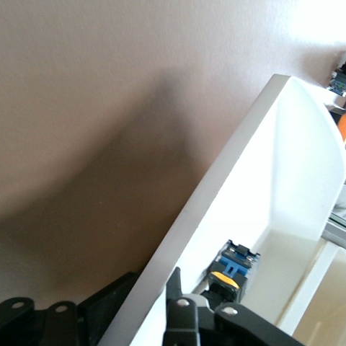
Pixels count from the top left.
Does the button at pixel <230, 269> fall at a range of less than 20 inches from the camera? Yes or no?
Answer:
Yes.
Does point <177, 244> fall at a range of less than 11 inches from the camera? Yes or no?
Answer:
Yes.
Does point <223, 49> fall at a range of less than 8 inches from the camera? Yes or no?
Answer:
No.
Does point <189, 109> fall at a range of less than 4 inches from the camera? Yes or no?
Answer:
No.
Does point <80, 141> fall at a range of less than 3.9 inches from the camera? Yes or no?
Answer:
No.
Does point <299, 141> fall at a range of less than 18 inches from the camera? Yes or no?
Answer:
Yes.
Out of point <189, 254> and point <145, 300>, which one is the farther away? Answer in a sentence.
Answer:
Point <189, 254> is further.
So how far is the button at pixel <230, 269> from point <189, 109> in inches? Answer in a sentence.
Answer:
It comes to 5.7 inches.
